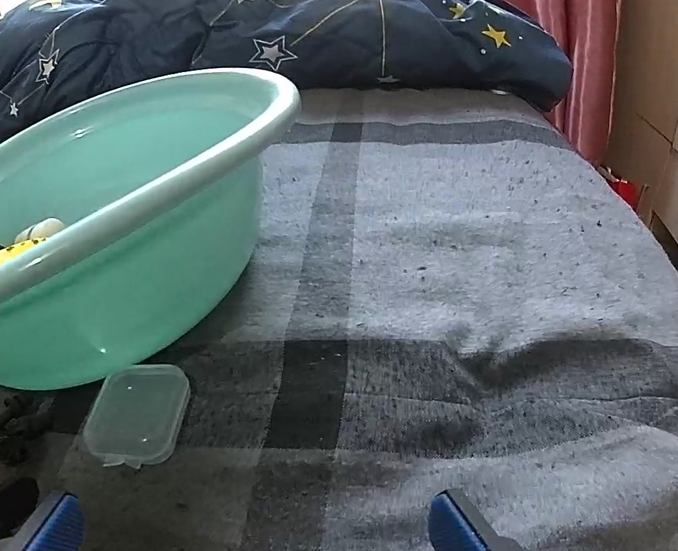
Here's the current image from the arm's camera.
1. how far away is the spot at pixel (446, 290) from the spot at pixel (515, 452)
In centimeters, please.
The distance is about 9.3 centimeters.
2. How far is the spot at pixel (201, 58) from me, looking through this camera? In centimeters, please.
I'd say 49.2 centimeters.
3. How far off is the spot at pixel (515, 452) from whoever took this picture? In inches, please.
The camera is 5.5 inches from the spot at pixel (515, 452).
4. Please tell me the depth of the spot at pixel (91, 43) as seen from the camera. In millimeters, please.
Estimated at 470 millimeters.
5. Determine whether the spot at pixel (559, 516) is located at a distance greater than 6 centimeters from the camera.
yes
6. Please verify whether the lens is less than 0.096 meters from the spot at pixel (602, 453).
no
